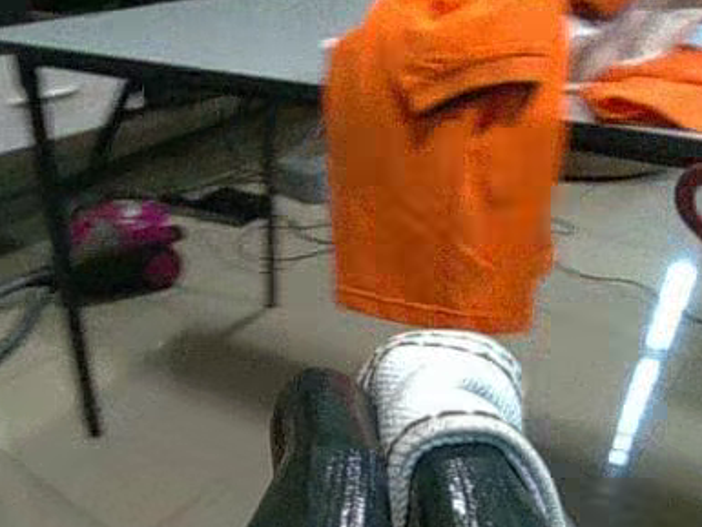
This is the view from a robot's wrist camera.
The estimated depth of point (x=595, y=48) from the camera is 71 cm.
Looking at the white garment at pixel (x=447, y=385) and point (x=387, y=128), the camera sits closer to the white garment at pixel (x=447, y=385).
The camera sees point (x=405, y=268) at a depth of 69 cm.
